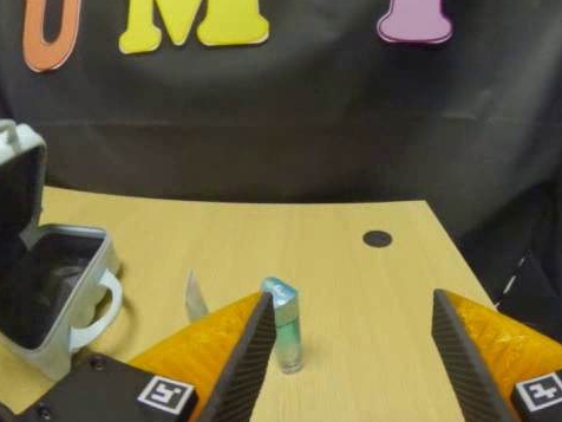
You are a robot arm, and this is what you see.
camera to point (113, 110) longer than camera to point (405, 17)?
Yes

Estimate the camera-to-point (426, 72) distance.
Depth: 64.1 centimetres.

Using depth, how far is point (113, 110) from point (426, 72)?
roughly 63.8 centimetres

